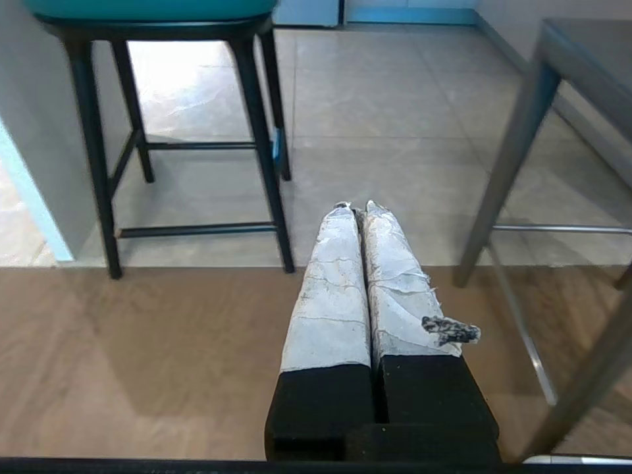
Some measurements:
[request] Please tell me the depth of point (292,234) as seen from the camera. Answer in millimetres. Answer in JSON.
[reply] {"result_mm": 1089}
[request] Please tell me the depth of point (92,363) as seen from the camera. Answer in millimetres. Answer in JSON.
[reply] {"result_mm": 808}
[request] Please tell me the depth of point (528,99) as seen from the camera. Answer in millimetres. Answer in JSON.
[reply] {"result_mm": 671}
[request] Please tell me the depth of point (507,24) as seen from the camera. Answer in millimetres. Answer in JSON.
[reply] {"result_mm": 1894}
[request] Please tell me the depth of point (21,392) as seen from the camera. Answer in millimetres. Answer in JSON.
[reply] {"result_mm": 762}
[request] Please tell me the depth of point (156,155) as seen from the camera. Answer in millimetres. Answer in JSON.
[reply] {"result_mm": 1322}
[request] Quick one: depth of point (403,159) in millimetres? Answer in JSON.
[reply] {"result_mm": 1346}
